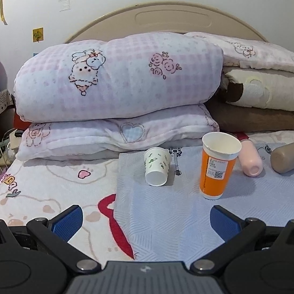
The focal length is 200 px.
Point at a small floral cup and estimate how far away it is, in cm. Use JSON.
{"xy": [157, 166], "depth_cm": 47.2}
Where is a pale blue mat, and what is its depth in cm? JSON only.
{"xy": [168, 217], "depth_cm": 40.7}
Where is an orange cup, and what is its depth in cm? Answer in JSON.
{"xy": [218, 169], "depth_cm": 37.9}
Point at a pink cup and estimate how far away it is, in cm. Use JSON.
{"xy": [251, 161], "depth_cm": 46.7}
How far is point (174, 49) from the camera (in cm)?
48.7
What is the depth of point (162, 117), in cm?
58.1
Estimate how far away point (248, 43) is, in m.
0.630
